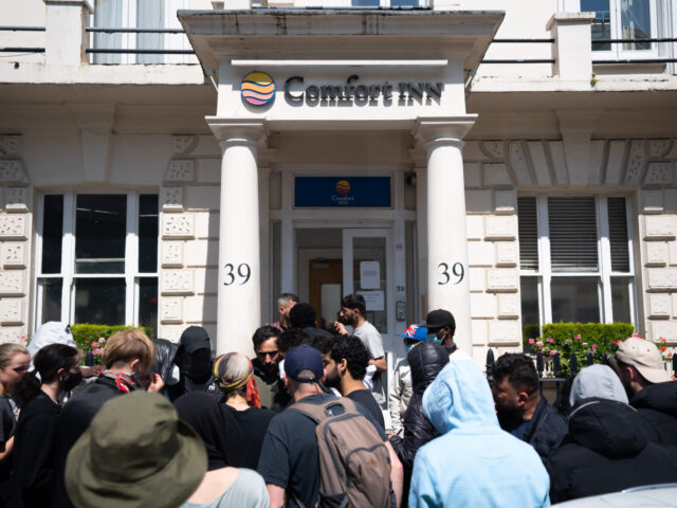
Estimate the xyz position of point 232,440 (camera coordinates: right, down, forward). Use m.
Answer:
(-0.61, 1.06, 3.48)

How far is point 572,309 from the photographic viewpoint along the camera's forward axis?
414 inches

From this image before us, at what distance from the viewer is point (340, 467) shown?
3000 millimetres

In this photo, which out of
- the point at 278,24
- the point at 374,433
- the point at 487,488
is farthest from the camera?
the point at 278,24

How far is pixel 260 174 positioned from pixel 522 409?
281 inches

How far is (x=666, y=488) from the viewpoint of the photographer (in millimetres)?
2578

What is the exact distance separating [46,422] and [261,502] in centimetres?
152

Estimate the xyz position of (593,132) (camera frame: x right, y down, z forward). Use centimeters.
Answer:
(431, -204, 1030)

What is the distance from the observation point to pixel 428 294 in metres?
8.29

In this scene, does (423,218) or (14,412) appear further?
(423,218)

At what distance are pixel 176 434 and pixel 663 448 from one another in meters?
2.49

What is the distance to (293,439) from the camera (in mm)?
3061

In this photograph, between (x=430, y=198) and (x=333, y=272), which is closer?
(x=430, y=198)

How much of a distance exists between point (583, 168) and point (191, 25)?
6.62m

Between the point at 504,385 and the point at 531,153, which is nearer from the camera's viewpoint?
the point at 504,385

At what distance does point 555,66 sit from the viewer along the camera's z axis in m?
9.98

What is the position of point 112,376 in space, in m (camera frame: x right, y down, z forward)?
(-1.26, 0.68, 3.40)

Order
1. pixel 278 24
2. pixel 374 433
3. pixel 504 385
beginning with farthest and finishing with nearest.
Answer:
pixel 278 24
pixel 504 385
pixel 374 433

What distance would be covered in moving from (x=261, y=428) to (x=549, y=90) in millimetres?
7869

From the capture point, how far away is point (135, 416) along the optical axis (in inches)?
65.7

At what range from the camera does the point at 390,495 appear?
10.9ft

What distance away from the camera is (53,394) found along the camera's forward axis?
12.0 ft

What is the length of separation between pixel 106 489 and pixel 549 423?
282 cm
